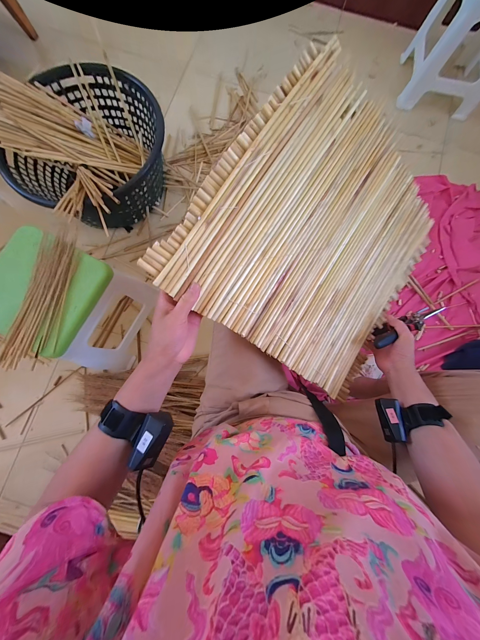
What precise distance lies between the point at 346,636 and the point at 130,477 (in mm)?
720

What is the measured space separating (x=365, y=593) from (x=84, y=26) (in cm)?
189.7

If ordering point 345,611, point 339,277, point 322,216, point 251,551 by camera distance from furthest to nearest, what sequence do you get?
point 339,277
point 322,216
point 251,551
point 345,611

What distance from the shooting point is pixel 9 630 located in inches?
4.61

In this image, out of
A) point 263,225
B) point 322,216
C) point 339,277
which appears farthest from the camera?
point 339,277

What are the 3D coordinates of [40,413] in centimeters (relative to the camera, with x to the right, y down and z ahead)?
(-70.0, 32.8, 78.5)

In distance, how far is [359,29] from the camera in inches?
41.37

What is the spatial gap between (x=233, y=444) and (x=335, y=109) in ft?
1.749

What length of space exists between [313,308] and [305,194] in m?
0.198

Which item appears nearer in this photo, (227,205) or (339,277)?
(227,205)

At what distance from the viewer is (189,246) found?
308mm

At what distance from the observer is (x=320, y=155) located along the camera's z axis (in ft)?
1.226

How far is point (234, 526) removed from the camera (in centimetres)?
17.2

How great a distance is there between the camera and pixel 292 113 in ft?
1.121

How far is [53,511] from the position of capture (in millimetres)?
176

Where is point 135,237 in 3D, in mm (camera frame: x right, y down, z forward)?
(-402, -317, 860)

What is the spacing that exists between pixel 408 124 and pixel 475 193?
1.370 ft

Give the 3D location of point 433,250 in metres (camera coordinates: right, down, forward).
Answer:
(0.747, -0.270, 0.859)

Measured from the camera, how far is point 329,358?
1.484 feet

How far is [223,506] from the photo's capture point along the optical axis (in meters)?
0.198

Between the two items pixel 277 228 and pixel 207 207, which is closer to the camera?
pixel 207 207

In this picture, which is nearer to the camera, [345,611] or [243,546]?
[345,611]

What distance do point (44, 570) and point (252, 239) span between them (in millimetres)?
382
